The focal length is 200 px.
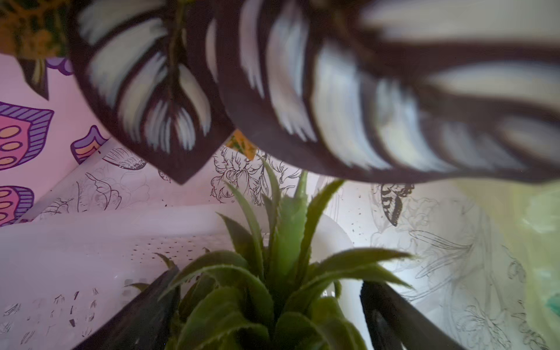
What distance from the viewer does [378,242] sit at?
217 mm

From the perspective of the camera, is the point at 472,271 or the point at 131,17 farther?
the point at 472,271

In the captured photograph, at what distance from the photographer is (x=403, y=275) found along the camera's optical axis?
20.6 centimetres

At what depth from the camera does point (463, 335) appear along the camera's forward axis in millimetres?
190

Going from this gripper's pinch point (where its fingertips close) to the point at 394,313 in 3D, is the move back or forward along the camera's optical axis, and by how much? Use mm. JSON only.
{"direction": "back", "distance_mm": 25}

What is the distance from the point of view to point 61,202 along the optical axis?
24.3 centimetres

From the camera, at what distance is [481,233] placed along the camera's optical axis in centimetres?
21.7

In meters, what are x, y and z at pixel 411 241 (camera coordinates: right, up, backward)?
(0.156, -0.072, -0.216)

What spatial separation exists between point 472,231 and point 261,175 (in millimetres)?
244

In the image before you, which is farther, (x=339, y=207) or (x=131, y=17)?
(x=339, y=207)

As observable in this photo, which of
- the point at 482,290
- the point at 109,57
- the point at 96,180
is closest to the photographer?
the point at 109,57

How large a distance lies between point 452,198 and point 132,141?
30.8 cm

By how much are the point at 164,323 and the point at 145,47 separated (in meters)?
0.099

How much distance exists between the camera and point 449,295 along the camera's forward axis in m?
0.200

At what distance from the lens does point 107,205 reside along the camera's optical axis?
24.0cm

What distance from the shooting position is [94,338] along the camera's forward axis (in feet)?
0.191

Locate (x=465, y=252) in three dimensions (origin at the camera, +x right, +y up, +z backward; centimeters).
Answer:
(21.0, -8.2, -21.1)

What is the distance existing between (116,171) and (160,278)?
0.745ft

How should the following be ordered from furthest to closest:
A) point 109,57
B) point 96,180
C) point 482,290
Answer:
point 96,180 → point 482,290 → point 109,57

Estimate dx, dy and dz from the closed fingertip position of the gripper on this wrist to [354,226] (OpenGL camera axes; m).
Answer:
(0.095, -0.008, -0.128)

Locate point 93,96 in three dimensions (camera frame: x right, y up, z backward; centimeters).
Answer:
(-5.5, 2.2, -6.1)

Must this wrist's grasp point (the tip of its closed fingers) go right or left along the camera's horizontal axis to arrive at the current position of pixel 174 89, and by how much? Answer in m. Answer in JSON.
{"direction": "left", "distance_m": 0.031}

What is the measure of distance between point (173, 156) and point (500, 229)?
331 mm

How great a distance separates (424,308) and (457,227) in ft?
0.298

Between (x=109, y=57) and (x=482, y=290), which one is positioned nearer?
(x=109, y=57)

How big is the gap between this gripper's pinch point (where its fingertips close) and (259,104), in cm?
8.1

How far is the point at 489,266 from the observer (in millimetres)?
207
